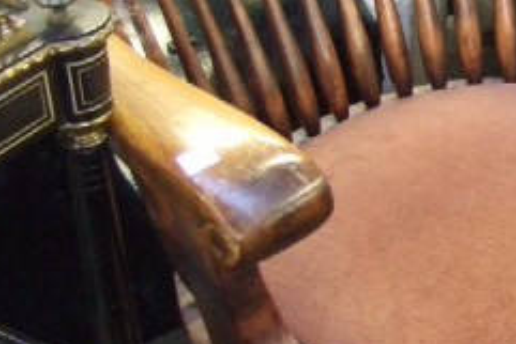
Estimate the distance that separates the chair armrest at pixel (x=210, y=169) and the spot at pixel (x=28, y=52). 13 cm
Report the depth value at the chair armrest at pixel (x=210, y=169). Maybe 122 cm.
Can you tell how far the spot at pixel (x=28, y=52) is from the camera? 121 cm from the camera.
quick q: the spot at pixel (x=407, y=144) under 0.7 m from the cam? No
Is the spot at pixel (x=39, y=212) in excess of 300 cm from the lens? No
